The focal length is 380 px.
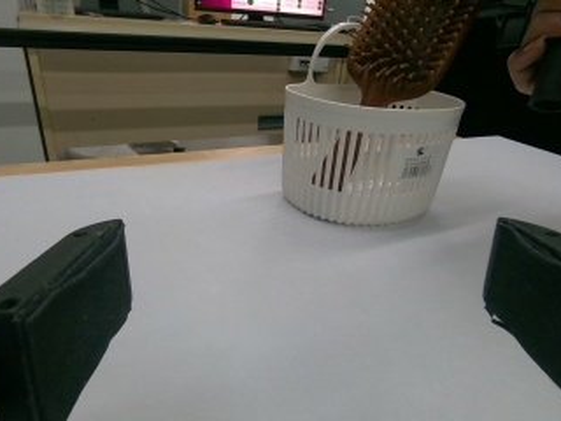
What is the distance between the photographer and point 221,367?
0.185 meters

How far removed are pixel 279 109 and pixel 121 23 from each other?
684 millimetres

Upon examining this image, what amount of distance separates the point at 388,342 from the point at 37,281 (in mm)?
188

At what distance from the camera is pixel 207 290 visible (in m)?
0.237

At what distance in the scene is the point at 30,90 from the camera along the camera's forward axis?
115.3 centimetres

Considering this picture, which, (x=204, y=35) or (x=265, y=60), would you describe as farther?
(x=265, y=60)

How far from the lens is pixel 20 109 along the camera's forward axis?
115.9 centimetres

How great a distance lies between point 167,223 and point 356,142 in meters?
0.163

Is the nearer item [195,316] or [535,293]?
[535,293]

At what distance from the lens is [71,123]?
1.273 meters

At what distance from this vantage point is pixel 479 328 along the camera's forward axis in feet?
0.742

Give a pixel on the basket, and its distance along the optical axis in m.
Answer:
(372, 155), 0.297 m

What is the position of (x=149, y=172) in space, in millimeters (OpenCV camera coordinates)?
(-140, -40, 401)

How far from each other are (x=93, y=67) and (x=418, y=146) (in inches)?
49.18

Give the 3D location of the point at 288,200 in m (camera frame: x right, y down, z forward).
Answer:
(0.007, -0.009, 0.357)

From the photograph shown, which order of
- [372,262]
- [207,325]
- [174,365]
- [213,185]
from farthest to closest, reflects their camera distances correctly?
[213,185] → [372,262] → [207,325] → [174,365]

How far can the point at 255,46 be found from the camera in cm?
113.2

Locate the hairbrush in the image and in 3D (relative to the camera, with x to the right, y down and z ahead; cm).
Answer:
[405, 44], at (10.2, -13.5, 31.2)

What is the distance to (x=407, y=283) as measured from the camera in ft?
0.858
